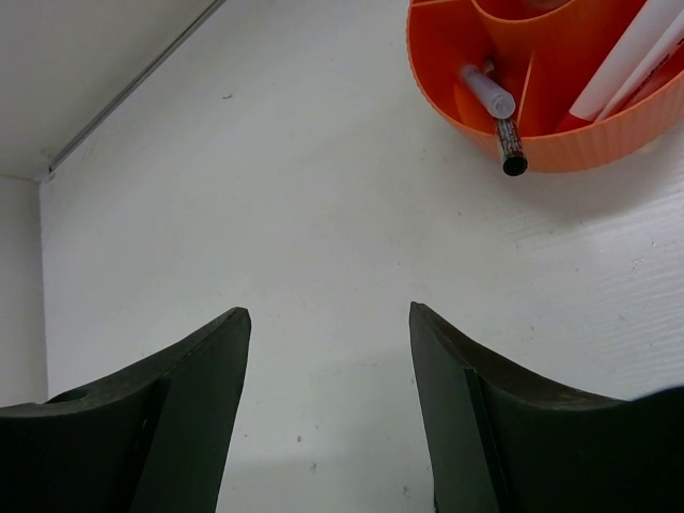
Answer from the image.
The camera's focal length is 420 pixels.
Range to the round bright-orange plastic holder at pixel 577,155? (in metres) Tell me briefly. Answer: 0.214m from the camera.
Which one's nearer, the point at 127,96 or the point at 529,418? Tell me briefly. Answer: The point at 529,418 is closer to the camera.
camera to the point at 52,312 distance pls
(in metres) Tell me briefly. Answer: Close to 0.698m.
